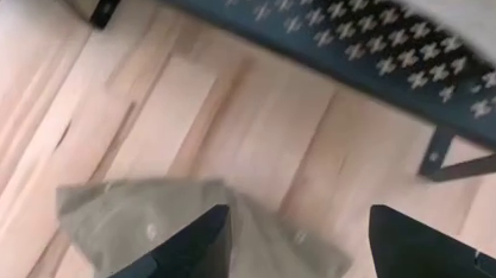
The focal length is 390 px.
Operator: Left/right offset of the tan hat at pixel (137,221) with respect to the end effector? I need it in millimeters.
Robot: left by 96 mm
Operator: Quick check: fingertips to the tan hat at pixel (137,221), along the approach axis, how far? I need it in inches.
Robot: 4.9 in
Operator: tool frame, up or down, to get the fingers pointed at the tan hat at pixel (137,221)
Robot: down
